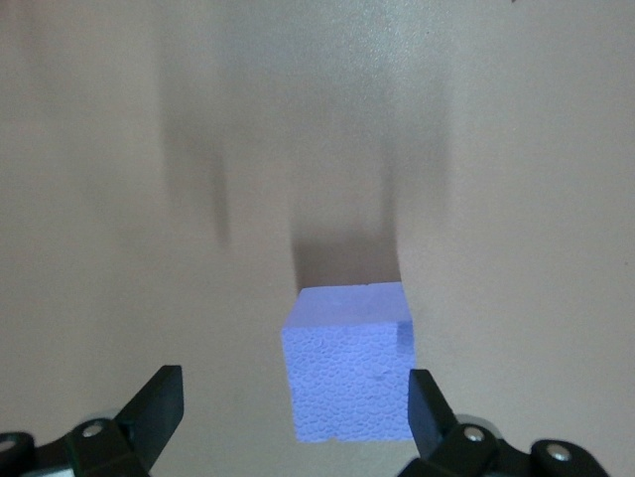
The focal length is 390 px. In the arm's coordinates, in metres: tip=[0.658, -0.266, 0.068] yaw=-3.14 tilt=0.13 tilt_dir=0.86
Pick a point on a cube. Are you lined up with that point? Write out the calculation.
Cube: at (346, 362)
Spot straight below the gripper: (300, 373)
Offset right in the picture: about 0.022 m
Offset up in the picture: about 0.007 m
Picture right, in the arm's axes = (cos(yaw), sin(yaw)) = (cos(-3.14), sin(-3.14)) = (-1.000, -0.002)
Picture up, in the arm's axes = (-sin(yaw), cos(yaw)) = (0.002, -1.000)
Move = offset right * picture right + offset up * picture up = 0.022 * (-1.000, -0.002) + 0.007 * (0.002, -1.000) = (-0.022, -0.007) m
Goal = tip + move = (0.658, -0.266) + (-0.022, -0.007) = (0.636, -0.273) m
Length of the move = sqrt((-0.022)^2 + (-0.007)^2) = 0.023 m
Lined up (within 0.02 m)? 0.023 >= 0.02, so no
